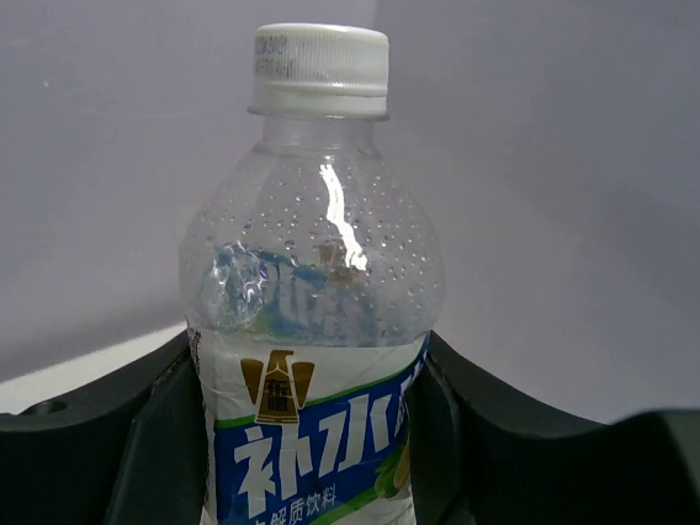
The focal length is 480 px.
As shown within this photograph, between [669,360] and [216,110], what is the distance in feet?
1.878

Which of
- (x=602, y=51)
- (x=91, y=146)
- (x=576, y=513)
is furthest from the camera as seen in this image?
(x=91, y=146)

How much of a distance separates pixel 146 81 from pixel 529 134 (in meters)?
0.426

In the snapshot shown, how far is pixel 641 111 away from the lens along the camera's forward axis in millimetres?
436

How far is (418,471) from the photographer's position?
0.111 m

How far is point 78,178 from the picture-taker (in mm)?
545

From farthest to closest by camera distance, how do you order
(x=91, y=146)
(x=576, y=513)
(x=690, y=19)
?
(x=91, y=146)
(x=690, y=19)
(x=576, y=513)

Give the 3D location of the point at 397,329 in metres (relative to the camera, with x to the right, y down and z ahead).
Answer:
(0.010, 0.014, 0.101)

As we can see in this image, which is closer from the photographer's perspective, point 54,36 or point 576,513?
point 576,513

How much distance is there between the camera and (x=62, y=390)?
613 millimetres

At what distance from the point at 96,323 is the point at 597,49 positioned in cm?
69.5

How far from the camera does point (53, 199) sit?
1.775 feet

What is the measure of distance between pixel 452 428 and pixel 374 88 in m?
0.071

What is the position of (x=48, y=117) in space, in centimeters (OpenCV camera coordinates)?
(-31.5, -15.1, 49.1)

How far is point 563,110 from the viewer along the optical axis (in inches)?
19.36

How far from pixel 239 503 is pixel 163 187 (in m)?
0.579

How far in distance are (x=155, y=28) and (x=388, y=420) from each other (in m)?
0.537

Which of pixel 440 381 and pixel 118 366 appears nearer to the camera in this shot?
pixel 440 381

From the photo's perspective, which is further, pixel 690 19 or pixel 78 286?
pixel 78 286

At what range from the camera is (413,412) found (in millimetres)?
115

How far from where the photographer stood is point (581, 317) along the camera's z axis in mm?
538

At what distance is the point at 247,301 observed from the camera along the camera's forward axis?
9.9 centimetres

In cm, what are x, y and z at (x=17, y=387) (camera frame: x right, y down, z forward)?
(-43.3, 16.3, 60.7)
